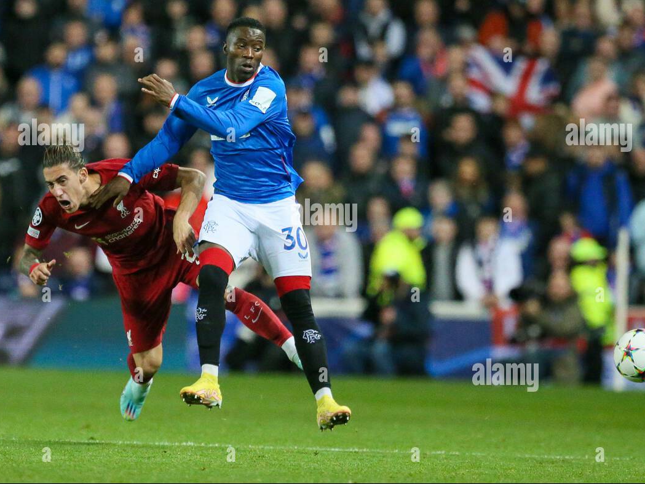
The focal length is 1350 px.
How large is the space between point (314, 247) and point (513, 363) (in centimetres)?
272

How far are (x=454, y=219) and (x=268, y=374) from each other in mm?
2875

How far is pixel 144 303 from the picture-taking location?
9962mm

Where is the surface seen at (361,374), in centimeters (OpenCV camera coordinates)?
(46, 156, 1593)

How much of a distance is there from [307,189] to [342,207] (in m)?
0.48

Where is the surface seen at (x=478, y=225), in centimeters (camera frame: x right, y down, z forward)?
(184, -20, 1596)

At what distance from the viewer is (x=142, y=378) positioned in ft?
32.9

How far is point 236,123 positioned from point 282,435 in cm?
291

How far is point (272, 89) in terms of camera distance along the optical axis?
29.0 ft

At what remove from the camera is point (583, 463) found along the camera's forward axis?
904cm

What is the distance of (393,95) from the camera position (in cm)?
1769

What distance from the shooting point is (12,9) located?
19.6 m

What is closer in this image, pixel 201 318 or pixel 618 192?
pixel 201 318

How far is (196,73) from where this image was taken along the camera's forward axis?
57.2 ft

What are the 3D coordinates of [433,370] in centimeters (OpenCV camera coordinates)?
(130, 150, 1584)

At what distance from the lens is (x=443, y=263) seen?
16092 millimetres

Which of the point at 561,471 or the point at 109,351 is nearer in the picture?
the point at 561,471

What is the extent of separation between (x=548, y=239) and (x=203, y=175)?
7455mm

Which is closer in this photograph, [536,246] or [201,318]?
[201,318]

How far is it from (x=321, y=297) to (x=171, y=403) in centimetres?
365

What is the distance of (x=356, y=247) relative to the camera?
16109 mm
